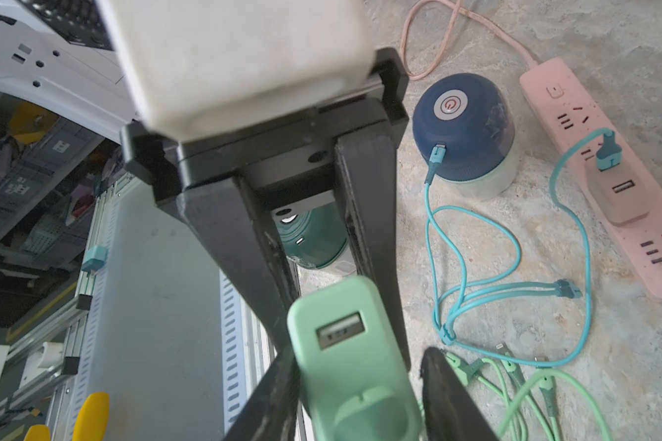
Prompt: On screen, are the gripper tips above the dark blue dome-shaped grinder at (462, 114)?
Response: No.

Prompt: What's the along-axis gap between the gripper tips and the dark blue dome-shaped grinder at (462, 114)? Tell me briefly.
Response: The dark blue dome-shaped grinder at (462, 114): 212 millimeters.

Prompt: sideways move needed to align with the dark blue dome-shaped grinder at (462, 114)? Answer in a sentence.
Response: My estimate is 87 millimeters right.

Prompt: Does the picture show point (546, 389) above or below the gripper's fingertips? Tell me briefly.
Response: In the picture, point (546, 389) is below the gripper's fingertips.

